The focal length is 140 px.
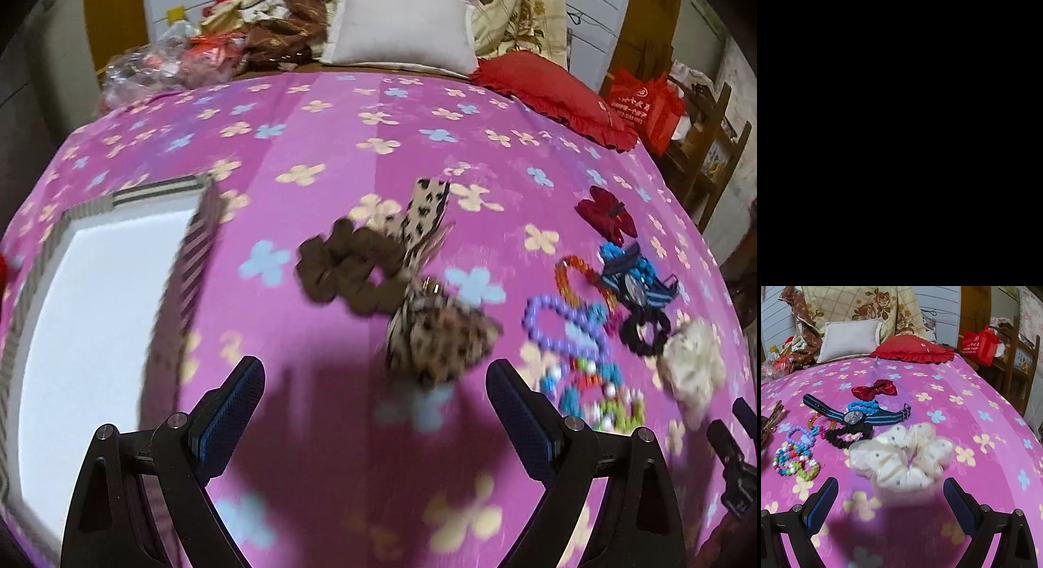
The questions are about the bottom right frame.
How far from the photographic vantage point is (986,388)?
0.397m

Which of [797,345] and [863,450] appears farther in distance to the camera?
[797,345]

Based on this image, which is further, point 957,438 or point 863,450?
point 957,438

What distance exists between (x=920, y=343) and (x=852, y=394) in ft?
1.376

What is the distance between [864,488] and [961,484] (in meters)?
0.127

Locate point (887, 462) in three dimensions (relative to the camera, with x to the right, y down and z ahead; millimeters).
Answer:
(-15, 37, 141)

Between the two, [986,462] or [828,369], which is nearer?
[986,462]

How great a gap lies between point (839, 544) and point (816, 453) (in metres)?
0.140

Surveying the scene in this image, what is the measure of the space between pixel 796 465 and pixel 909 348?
586mm

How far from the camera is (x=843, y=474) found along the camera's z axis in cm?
16.1

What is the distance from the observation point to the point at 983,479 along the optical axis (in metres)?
0.163

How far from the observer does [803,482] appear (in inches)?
5.68

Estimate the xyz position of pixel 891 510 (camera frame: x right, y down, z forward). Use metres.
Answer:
(-0.010, 0.092, 0.133)

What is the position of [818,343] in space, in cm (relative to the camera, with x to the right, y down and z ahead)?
(-55.2, -60.9, 69.6)

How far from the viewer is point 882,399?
0.971 feet

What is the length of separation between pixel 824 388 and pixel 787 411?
12.6cm

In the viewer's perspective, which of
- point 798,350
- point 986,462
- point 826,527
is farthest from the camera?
point 798,350

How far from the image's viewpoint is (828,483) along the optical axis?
8.9 cm

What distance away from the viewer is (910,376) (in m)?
0.401

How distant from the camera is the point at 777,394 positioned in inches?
14.03

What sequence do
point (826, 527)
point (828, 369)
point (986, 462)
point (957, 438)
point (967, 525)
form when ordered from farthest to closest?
point (828, 369) > point (957, 438) > point (986, 462) > point (826, 527) > point (967, 525)

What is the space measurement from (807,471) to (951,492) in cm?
18.7

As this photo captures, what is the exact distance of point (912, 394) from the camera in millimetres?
319
